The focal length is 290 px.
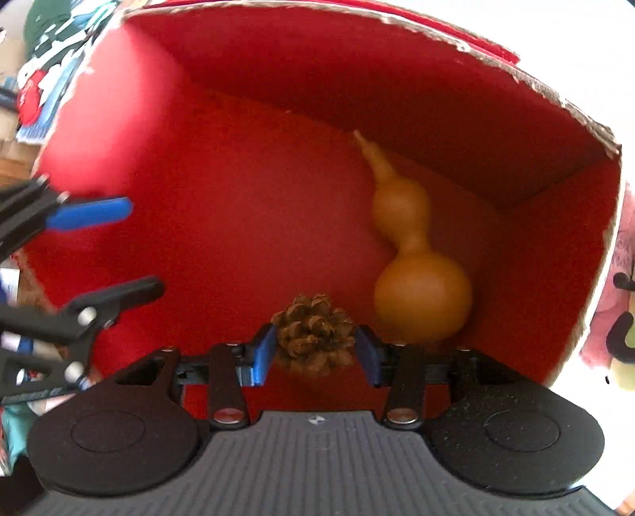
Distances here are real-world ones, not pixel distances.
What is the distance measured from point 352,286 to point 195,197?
0.15 metres

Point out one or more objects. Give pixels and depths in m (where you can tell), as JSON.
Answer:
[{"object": "box", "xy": [357, 60]}, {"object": "gourd", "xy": [421, 294], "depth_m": 0.150}, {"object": "brown pine cone", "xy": [314, 337], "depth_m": 0.142}]

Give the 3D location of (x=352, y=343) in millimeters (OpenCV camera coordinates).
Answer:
(17, 43, 143)

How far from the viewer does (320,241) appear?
0.674 feet

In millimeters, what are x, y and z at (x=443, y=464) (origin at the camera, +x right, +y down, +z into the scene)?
(23, 38, 41)

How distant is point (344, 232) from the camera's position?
7.97 inches

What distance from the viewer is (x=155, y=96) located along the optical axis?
19.7 cm

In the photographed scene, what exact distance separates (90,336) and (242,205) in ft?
0.48

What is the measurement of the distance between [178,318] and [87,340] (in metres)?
0.12

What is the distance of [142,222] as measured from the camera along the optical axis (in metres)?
0.24

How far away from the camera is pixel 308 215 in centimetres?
20.9

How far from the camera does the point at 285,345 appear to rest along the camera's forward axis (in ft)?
0.47

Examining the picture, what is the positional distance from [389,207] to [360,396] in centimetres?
13.5

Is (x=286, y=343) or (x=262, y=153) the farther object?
(x=262, y=153)

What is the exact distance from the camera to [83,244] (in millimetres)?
197

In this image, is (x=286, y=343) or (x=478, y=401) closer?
(x=478, y=401)

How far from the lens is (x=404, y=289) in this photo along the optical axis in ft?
0.51

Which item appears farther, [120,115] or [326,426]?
[120,115]
